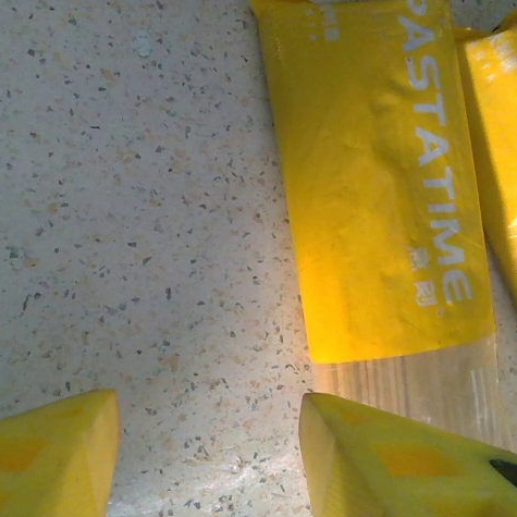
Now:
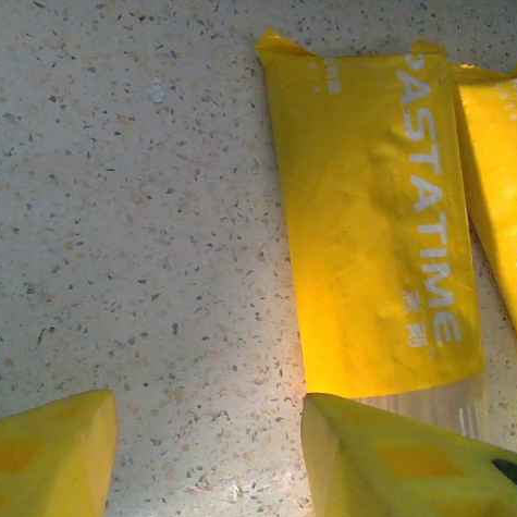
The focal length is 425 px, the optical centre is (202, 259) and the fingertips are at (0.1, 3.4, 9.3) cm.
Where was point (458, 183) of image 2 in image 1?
[464, 135]
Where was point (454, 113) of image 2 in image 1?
[458, 63]
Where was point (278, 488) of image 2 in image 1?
[280, 457]
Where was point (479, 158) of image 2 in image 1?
[486, 109]
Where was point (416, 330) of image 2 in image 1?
[424, 288]
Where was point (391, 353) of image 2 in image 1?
[398, 313]
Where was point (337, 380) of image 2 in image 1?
[341, 343]
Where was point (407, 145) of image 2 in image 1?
[411, 94]
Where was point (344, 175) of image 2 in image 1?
[344, 127]
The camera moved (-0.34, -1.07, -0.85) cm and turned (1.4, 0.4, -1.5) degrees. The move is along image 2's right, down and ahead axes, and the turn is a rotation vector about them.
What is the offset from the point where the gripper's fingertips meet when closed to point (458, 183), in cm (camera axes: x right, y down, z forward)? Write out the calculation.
In image 1: (464, 135)
Lens distortion: small
With the camera's turn undone = (464, 135) rotated by (-1.4, -0.4, 1.5) degrees = (461, 153)
Parallax in y = 153 - 183 = -30 px
Pixels from centre = 153 - 259 = -106 px
Depth = (focal length · move down - pixels from centre · move ahead) / parallax = (425 · (-1.07) - (-106) · (-0.85)) / (-30) = (-454.75 - 90.1) / (-30) = -544.85 / (-30) = 18.2 cm
Right of the camera = (x - centre x) · depth / focal length = (458 - 202) · 18.2 / 425 = 11.0 cm
Down from the camera = (y - centre y) · depth / focal length = (183 - 259) · 18.2 / 425 = -3.3 cm
From the fingertips = (right, down, depth) - fingertips = (11.0, -3.3, 18.2) - (0.1, 3.4, 9.3) = (10.9, -6.7, 8.9) cm
Between the fingers? no
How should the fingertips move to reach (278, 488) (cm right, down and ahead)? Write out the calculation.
In image 1: (280, 457)
Lens distortion: small, but there's too little parallax to triangulate reliably
Depth ≈ 16.8 cm
Right of the camera = (x - centre x) · depth / focal length = (278 - 202) · 16.8 / 425 = 3.0 cm
Down from the camera = (y - centre y) · depth / focal length = (488 - 259) · 16.8 / 425 = 9.1 cm
From the fingertips = (right, down, depth) - fingertips = (3.0, 9.1, 16.8) - (0.1, 3.4, 9.3) = (2.9, 5.7, 7.5) cm
Between the fingers? no
